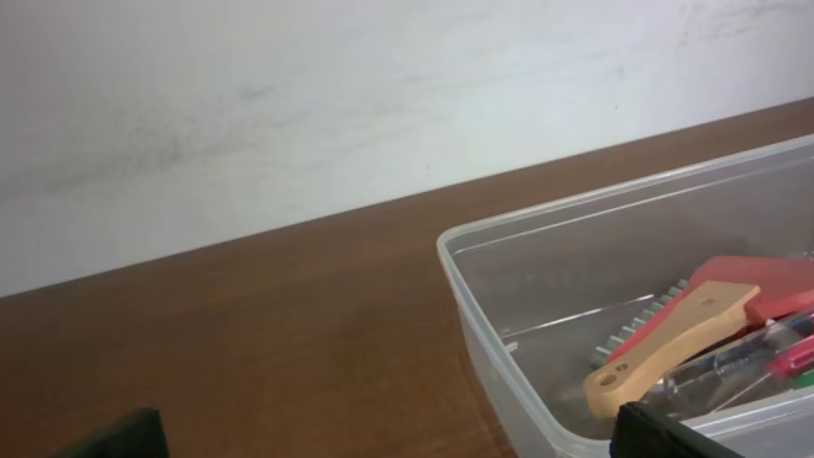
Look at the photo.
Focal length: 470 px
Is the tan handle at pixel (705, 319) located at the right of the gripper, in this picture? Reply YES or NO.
YES.

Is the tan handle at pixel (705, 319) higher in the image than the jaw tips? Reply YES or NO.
YES.

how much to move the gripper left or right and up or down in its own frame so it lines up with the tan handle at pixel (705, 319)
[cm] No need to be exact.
Right by 19 cm, down by 8 cm.

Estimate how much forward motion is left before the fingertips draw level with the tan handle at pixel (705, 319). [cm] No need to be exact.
Approx. 17 cm.

